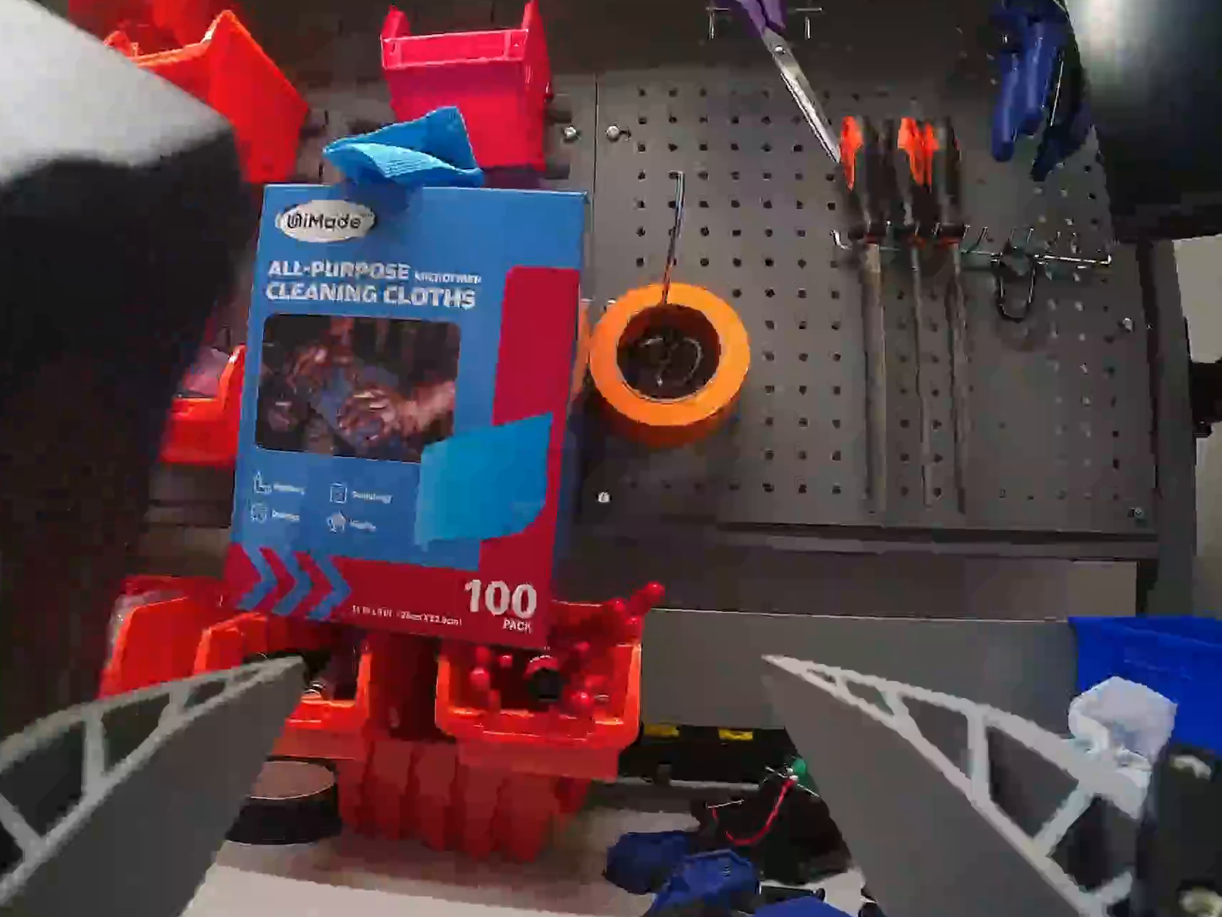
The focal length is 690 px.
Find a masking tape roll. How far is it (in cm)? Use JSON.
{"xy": [675, 422], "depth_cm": 46.3}
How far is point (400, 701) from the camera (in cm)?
40.0
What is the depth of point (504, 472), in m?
0.351
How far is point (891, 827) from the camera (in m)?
0.078
